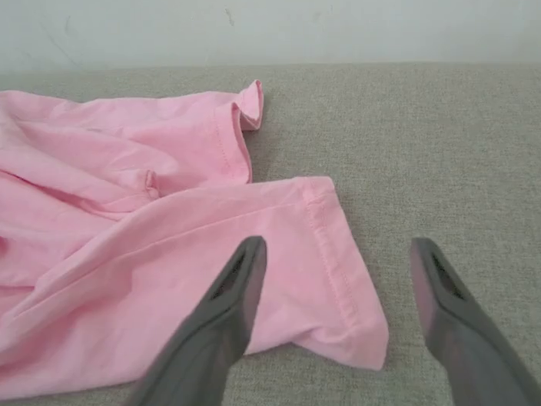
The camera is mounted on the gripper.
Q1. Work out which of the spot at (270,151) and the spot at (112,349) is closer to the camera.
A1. the spot at (112,349)

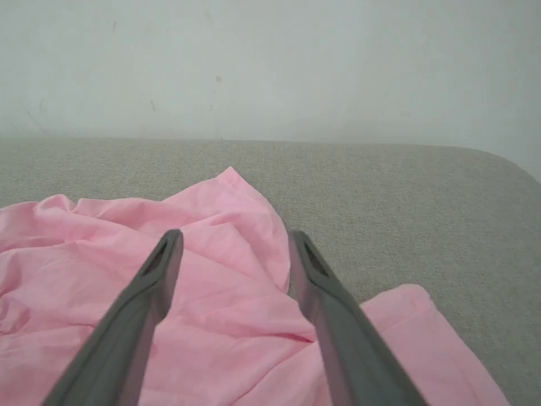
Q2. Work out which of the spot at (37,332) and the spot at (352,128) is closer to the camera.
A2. the spot at (37,332)

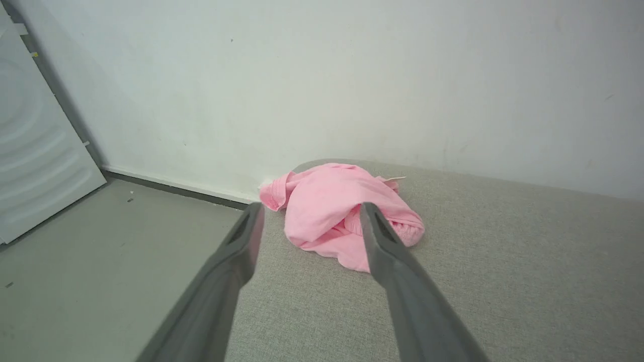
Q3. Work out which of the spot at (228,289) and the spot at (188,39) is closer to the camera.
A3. the spot at (228,289)

